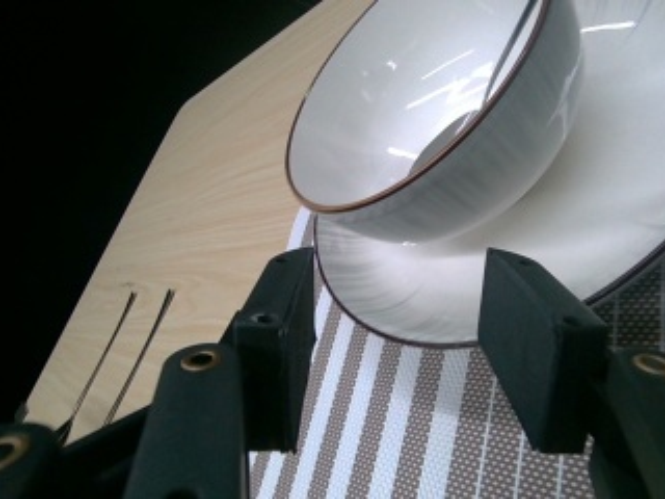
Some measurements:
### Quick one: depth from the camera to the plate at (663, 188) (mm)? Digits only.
136

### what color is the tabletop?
Light tan wood

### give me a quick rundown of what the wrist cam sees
A white bowl with a brown rim sits tilted over a white plate, on a striped placemat on a light wood table. Two thin dark rods or utensil handles lie on the table to the left, and the black gripper jaws are open in the foreground. The background beyond the table is black.

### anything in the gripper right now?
No, the jaws look empty

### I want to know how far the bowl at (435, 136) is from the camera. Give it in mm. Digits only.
207

